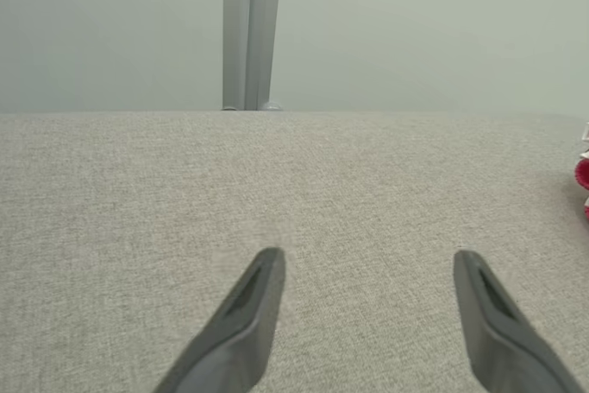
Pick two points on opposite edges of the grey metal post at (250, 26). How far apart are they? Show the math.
Actual size ≈ 7.1 cm
Edge pixels: (223, 25), (275, 27)
Apparent size = sqrt((275 - 223)^2 + (27 - 25)^2) = 52 px
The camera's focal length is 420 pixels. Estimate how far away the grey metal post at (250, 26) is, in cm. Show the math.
Depth = focal length * actual size / apparent size = 420 * 7.1 / 52 = 57.3 cm
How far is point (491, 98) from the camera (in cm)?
84.8
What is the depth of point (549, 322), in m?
0.20
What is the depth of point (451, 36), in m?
0.71
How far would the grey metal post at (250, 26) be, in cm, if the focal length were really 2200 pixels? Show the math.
Depth = focal length * actual size / apparent size = 2200 * 7.1 / 52 = 300.4 cm
